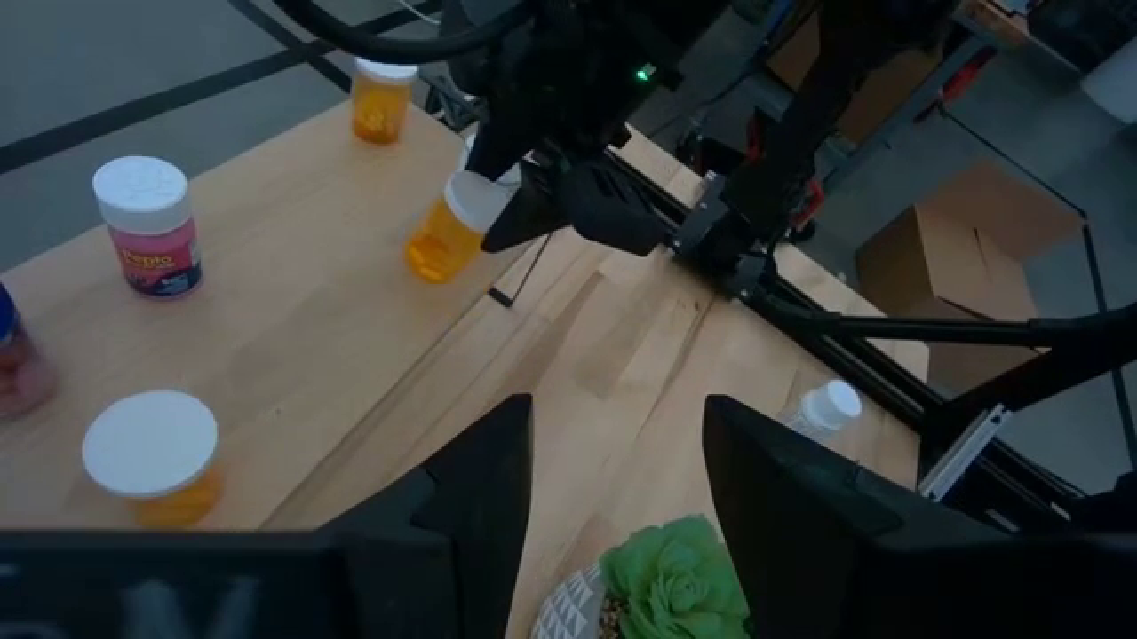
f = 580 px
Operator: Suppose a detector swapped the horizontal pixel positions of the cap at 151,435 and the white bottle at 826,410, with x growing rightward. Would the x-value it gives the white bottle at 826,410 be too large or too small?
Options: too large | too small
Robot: too small
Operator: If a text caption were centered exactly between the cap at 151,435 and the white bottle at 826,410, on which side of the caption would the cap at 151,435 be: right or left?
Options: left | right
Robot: left
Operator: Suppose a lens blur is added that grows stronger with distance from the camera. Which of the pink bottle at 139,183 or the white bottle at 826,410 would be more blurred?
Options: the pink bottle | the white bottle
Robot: the white bottle
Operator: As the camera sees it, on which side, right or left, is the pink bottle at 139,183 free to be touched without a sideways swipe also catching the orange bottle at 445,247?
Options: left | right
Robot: left
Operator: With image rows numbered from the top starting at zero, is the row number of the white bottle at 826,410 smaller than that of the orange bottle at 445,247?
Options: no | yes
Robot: no
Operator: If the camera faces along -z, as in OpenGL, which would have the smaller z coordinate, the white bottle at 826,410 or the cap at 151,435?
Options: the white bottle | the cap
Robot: the white bottle
